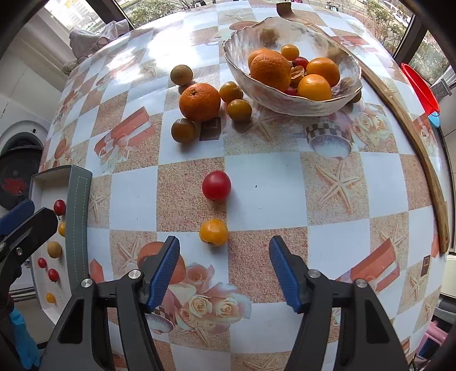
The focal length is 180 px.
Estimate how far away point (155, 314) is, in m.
0.14
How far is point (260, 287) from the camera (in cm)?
12.8
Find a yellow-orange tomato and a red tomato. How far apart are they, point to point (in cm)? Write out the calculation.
Yellow-orange tomato: at (213, 231), depth ≈ 12.4 cm
Red tomato: at (216, 184), depth ≈ 12.9 cm
Offset across the image ≈ 3.4 cm
Depth offset = 12.9 − 12.4 = 0.5 cm
Distance = √(offset across the image² + depth offset²) = √(3.4² + 0.5²) = 3.4 cm
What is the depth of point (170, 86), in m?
0.18
